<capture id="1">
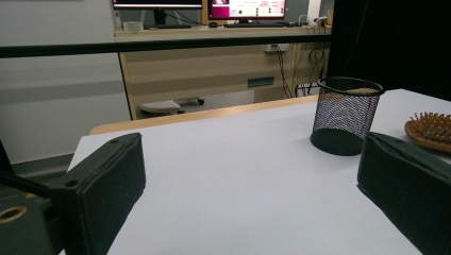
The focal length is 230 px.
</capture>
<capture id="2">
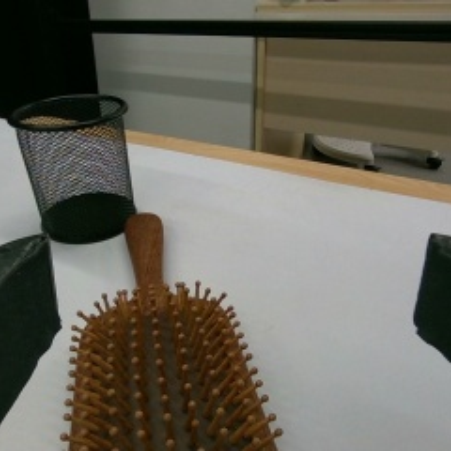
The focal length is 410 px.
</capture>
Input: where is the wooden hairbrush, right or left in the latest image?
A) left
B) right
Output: A
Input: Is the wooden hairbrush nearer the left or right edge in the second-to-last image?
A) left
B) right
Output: B
